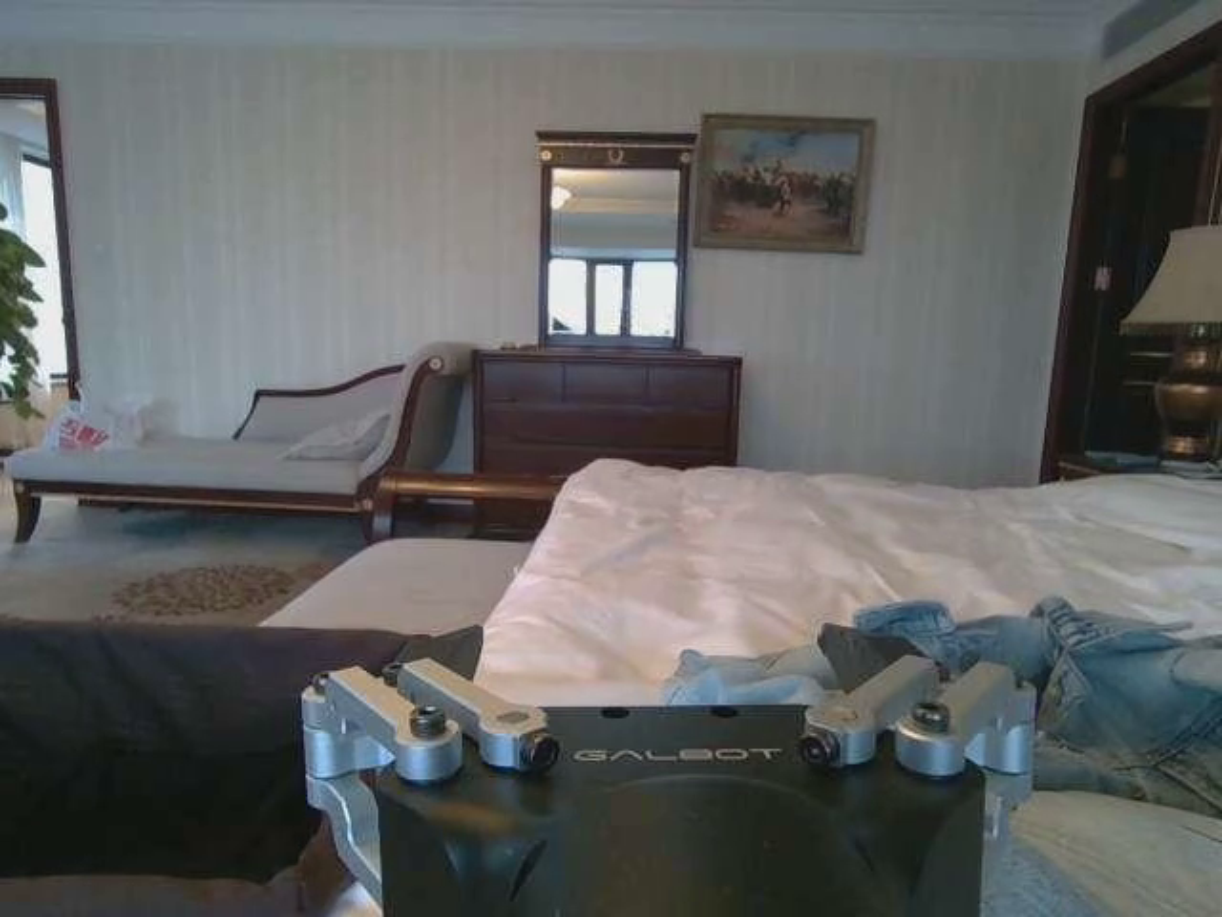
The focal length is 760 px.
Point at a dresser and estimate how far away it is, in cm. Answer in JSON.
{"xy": [554, 409], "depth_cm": 326.8}
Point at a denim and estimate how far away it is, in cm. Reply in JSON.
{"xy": [1131, 692], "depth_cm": 51.5}
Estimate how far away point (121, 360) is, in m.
3.777
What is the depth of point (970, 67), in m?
3.457
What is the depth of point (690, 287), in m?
3.642
